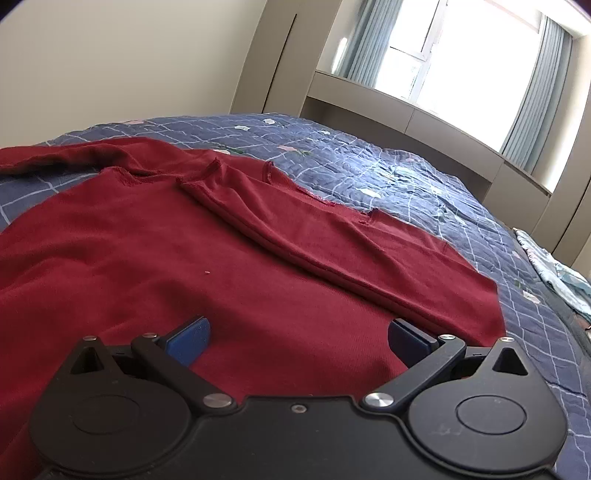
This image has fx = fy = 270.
| camera-to-spot at (308, 225) distance | 0.28 meters |
| the spot at (462, 113) or the spot at (508, 256) farther away | The spot at (462, 113) |
| the spot at (266, 49) vs the spot at (391, 186) farther | The spot at (266, 49) |
| viewer distance to the headboard shelf at (406, 107) | 1.49 meters |
| foreground pick, the spot at (273, 139) vs the spot at (527, 162) | The spot at (273, 139) |
